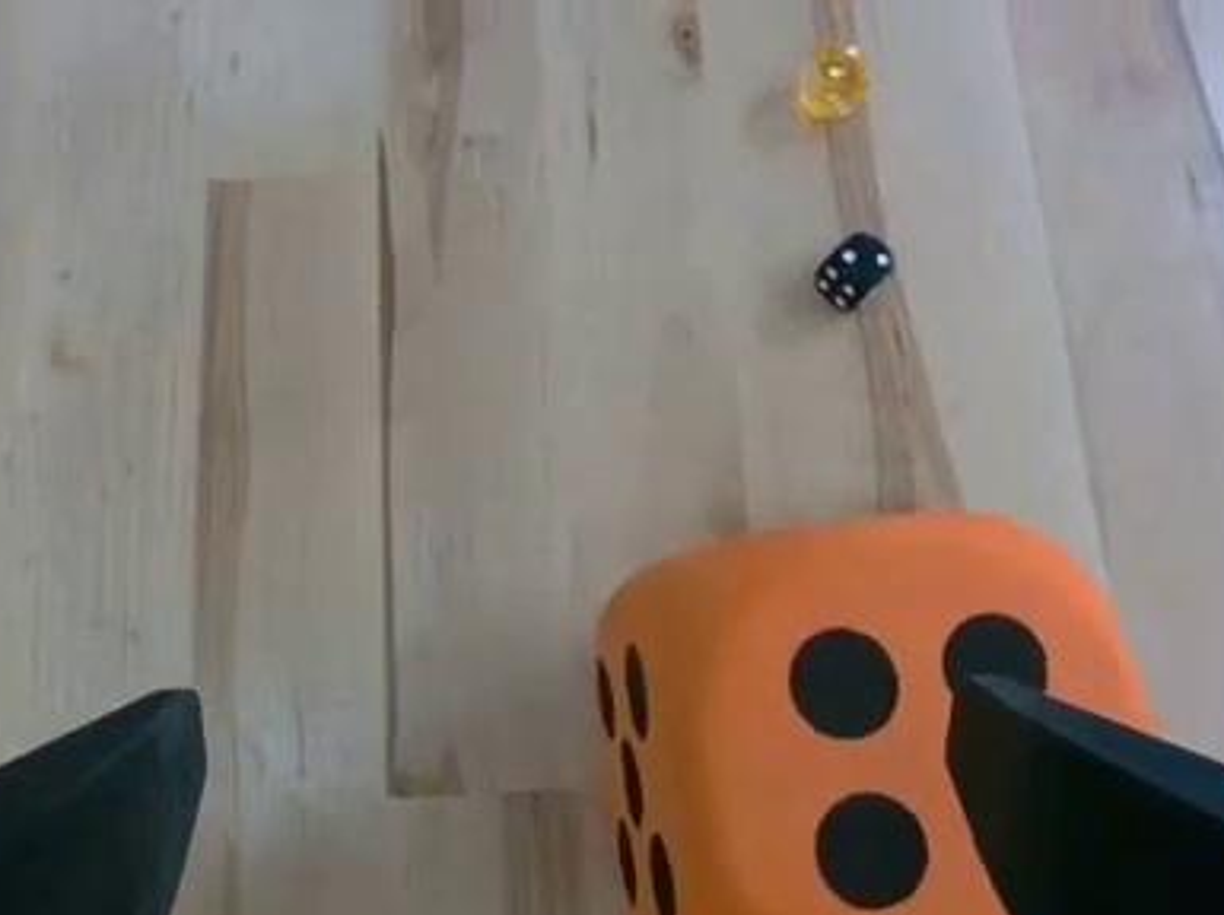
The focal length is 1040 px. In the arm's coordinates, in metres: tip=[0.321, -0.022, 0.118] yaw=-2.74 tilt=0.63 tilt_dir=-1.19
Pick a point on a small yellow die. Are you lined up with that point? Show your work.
Small yellow die: pixel (831, 81)
Spot straight below the gripper: (542, 800)
Gap right in the image ~ 0.078 m
Gap up in the image ~ 0.185 m
Image right, in the arm's axes = (cos(yaw), sin(yaw)) = (cos(-2.74), sin(-2.74)) = (-0.920, -0.391)
Image up, in the arm's axes = (-sin(yaw), cos(yaw)) = (0.391, -0.920)
Move = gap right * image right + gap up * image up = 0.078 * (-0.920, -0.391) + 0.185 * (0.391, -0.920) = (0.001, -0.201) m
New position = tip + move = (0.321, -0.022) + (0.001, -0.201) = (0.322, -0.223) m
Distance to move = sqrt(0.001**2 + (-0.201)**2) = 0.201 m
Lined up (within 0.02 m)? 0.201 >= 0.02, so no
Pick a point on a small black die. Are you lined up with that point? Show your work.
Small black die: pixel (853, 274)
Spot straight below the gripper: (542, 800)
Gap right in the image ~ 0.076 m
Gap up in the image ~ 0.126 m
Image right, in the arm's axes = (cos(yaw), sin(yaw)) = (cos(-2.74), sin(-2.74)) = (-0.920, -0.391)
Image up, in the arm's axes = (-sin(yaw), cos(yaw)) = (0.391, -0.920)
Move = gap right * image right + gap up * image up = 0.076 * (-0.920, -0.391) + 0.126 * (0.391, -0.920) = (-0.021, -0.146) m
New position = tip + move = (0.321, -0.022) + (-0.021, -0.146) = (0.300, -0.168) m
Distance to move = sqrt((-0.021)**2 + (-0.146)**2) = 0.148 m
Lined up (within 0.02 m)? 0.148 >= 0.02, so no
